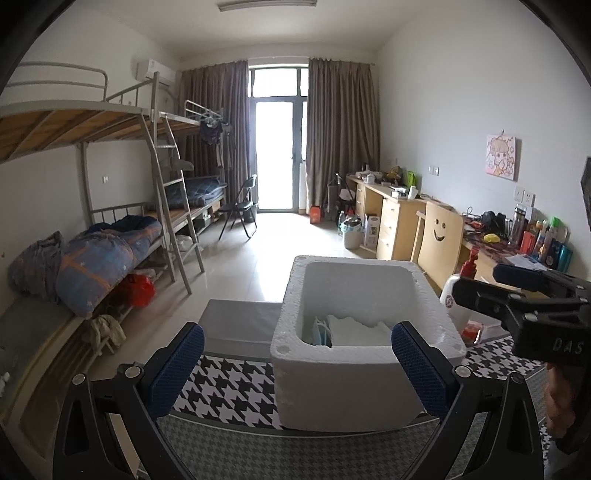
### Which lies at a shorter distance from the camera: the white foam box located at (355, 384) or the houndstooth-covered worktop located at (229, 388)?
That would be the white foam box.

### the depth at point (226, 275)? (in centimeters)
Approximately 198.8 cm.

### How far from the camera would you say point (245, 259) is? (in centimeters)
The depth is 227.8 cm.

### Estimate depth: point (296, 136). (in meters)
3.313 m or so.

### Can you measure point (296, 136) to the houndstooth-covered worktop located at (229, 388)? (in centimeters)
The distance is about 370.8 cm.

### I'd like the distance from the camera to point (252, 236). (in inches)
The camera is 111.9 in from point (252, 236).

